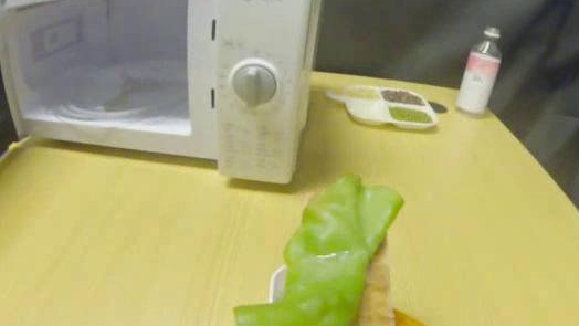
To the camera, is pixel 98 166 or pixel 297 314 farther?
pixel 98 166

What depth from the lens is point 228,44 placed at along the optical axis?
305 millimetres

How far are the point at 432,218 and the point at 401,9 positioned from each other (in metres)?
0.532

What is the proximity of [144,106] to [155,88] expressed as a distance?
4.6 cm

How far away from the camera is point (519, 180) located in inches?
17.87

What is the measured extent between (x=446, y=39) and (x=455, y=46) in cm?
3.1

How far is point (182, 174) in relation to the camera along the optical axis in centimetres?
42.6

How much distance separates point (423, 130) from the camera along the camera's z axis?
57.7cm

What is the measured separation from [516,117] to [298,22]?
75.7 centimetres

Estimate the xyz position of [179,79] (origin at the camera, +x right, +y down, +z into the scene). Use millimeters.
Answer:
(-164, -138, 491)

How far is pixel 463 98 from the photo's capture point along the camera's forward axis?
639 millimetres

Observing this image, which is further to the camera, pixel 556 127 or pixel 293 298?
pixel 556 127

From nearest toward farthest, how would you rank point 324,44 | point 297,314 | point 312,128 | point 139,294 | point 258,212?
point 297,314 → point 139,294 → point 258,212 → point 312,128 → point 324,44

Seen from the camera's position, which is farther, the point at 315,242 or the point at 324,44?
the point at 324,44

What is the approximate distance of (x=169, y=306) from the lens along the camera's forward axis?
264mm

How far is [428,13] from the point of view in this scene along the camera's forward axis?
0.658m

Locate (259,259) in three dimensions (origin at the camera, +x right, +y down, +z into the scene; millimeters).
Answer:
(-30, 101, 320)

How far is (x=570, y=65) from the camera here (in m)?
0.652

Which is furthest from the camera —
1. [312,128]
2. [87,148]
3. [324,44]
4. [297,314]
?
[324,44]

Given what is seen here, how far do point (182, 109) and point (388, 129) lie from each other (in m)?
0.326

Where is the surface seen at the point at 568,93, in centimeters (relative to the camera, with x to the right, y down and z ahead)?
(71.9, -21.2, 69.8)

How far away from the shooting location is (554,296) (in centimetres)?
26.5

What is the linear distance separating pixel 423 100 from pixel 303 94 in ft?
1.244
